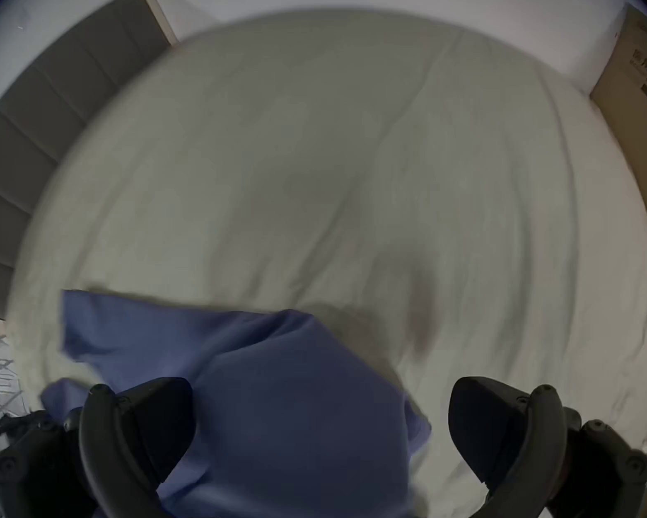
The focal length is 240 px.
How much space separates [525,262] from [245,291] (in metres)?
0.214

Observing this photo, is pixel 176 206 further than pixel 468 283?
Yes

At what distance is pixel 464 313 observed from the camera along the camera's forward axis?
136mm

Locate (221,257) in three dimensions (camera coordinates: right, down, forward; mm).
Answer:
(-76, -1, 164)

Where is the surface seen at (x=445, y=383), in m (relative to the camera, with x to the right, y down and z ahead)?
(0.078, 0.078, 0.122)

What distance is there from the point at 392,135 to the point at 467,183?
0.259ft

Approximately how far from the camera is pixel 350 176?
17.8 cm

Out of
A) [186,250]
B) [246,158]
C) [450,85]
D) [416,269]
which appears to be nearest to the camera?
[416,269]

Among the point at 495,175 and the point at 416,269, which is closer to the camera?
the point at 416,269

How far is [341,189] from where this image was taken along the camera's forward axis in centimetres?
17.5

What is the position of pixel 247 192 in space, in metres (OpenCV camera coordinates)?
(-0.062, -0.055, 0.182)

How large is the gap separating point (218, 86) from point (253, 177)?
0.715ft

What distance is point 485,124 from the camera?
0.638 ft

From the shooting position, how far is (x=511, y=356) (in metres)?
0.122

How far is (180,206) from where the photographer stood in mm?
186

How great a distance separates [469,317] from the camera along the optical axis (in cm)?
13.5

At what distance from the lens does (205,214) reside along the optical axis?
0.179m

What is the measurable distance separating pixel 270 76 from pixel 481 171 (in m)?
0.280

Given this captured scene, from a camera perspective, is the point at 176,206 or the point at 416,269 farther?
the point at 176,206

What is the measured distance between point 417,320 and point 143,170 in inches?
12.58

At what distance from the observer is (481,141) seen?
7.29 inches

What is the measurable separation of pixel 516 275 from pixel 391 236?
105 mm

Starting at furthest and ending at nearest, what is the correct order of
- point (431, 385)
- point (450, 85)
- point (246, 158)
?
point (450, 85) > point (246, 158) > point (431, 385)
